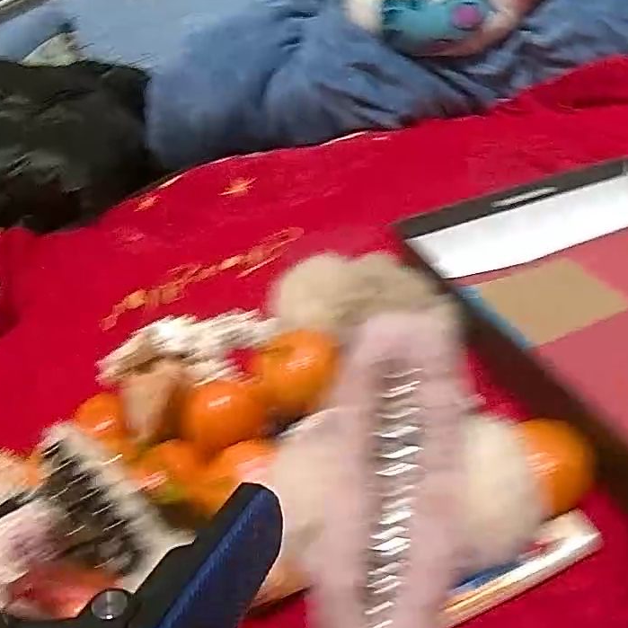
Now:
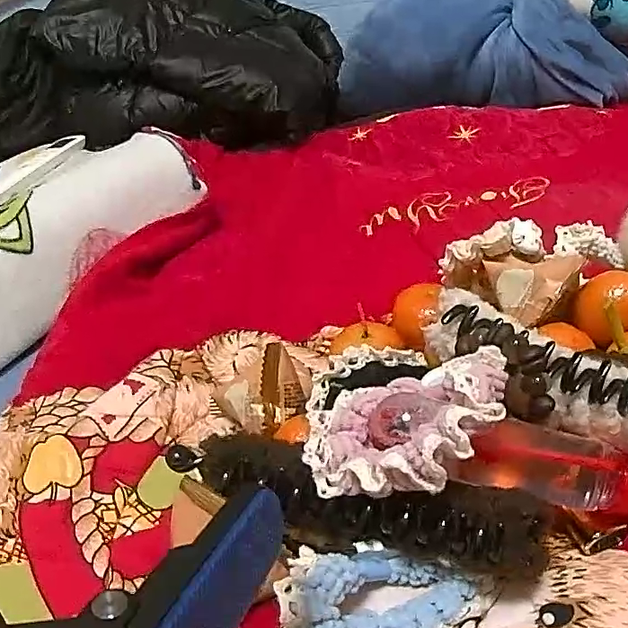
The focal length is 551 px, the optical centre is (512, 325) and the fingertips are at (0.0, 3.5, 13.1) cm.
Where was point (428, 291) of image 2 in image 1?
[99, 404]
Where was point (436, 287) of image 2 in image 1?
[108, 398]
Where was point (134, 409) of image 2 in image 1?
out of view
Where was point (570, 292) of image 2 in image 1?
[173, 408]
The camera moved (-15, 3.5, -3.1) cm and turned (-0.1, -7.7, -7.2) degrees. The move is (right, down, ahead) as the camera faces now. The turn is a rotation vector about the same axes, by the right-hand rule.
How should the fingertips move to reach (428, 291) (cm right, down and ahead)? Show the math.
Match in image 1: (99, 404)
Lens distortion: too large to triangulate
Depth ≈ 29.1 cm
Right of the camera = (x − centre x) × depth ÷ focal length = (428 − 512) × 29.1 ÷ 551 = -4.4 cm
Down from the camera = (y − centre y) × depth ÷ focal length = (291 − 325) × 29.1 ÷ 551 = -1.8 cm
Offset = (right, down, depth) − fingertips = (-4.4, -1.8, 29.1) − (0.0, 3.5, 13.1) = (-4.4, -5.3, 16.0) cm
Would the fingertips close on that exact spot? no
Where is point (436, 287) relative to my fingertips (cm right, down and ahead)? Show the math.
Match in image 1: (108, 398)
Lens distortion: too large to triangulate
Depth ≈ 29.5 cm
Right of the camera = (x − centre x) × depth ÷ focal length = (436 − 512) × 29.5 ÷ 551 = -4.1 cm
Down from the camera = (y − centre y) × depth ÷ focal length = (287 − 325) × 29.5 ÷ 551 = -2.0 cm
Offset = (right, down, depth) − fingertips = (-4.1, -2.0, 29.5) − (0.0, 3.5, 13.1) = (-4.1, -5.5, 16.4) cm
Would the fingertips close on that exact spot? no
